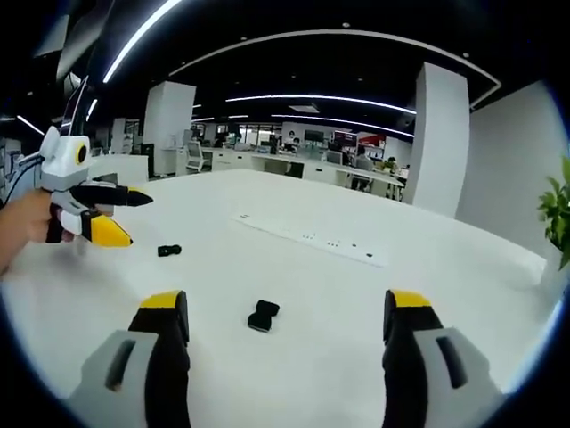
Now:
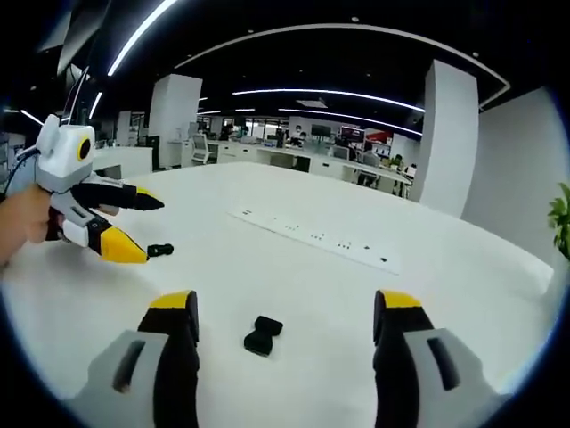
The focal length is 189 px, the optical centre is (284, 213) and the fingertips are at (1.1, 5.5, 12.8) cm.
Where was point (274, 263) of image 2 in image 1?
[271, 259]
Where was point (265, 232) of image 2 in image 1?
[262, 234]
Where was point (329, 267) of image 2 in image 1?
[319, 262]
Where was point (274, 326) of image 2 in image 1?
[272, 308]
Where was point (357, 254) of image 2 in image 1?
[345, 251]
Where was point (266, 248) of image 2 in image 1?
[263, 247]
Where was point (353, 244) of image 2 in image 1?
[342, 243]
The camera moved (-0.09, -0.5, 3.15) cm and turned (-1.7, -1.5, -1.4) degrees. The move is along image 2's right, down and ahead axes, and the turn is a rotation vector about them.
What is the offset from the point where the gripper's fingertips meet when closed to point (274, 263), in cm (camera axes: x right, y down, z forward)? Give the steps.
Same point in image 1: (271, 259)
Lens distortion: small
Without the rotation = (271, 259) rotated by (1.7, 1.5, 1.4) degrees = (275, 253)
Disparity in y = 253 - 263 = -10 px
Pixels from centre = 253 - 213 = 40 px
Depth = (focal length * move down - pixels from centre * move ahead) / disparity = (189 * (-0.5) - 40 * 3.15) / (-10) = (-94.5 - 126) / (-10) = -220.5 / (-10) = 22.1 cm
Right of the camera: about -1.1 cm
Down from the camera: about 6.0 cm
Offset = (right, down, depth) - fingertips = (-1.1, 6.0, 22.1) - (1.1, 5.5, 12.8) = (-2.2, 0.5, 9.3) cm
Would the fingertips close on that exact spot? no
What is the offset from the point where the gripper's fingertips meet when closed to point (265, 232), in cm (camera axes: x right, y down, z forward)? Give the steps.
Same point in image 1: (262, 234)
Lens distortion: small
Without the rotation = (262, 234) rotated by (1.7, 1.5, 1.4) degrees = (267, 228)
Disparity in y = 228 - 232 = -4 px, too small to triangulate
Estimated depth: about 28.2 cm
Right of the camera = (x - centre x) * depth / focal length = (265 - 284) * 28.2 / 189 = -2.8 cm
Down from the camera = (y - centre y) * depth / focal length = (232 - 213) * 28.2 / 189 = 2.8 cm
Offset = (right, down, depth) - fingertips = (-2.8, 2.8, 28.2) - (1.1, 5.5, 12.8) = (-3.9, -2.7, 15.4) cm
Would the fingertips close on that exact spot? no
